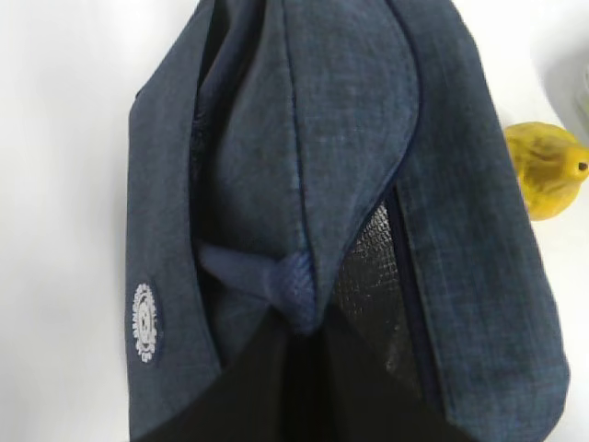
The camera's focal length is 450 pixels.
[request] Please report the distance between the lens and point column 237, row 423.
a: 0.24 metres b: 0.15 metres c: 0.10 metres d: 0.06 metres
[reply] d
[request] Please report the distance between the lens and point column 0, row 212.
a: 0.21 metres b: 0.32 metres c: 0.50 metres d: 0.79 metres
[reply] b
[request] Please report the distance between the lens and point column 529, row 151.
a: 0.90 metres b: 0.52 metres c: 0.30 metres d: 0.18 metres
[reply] c
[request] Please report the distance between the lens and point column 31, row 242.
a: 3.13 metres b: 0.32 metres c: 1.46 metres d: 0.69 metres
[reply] b
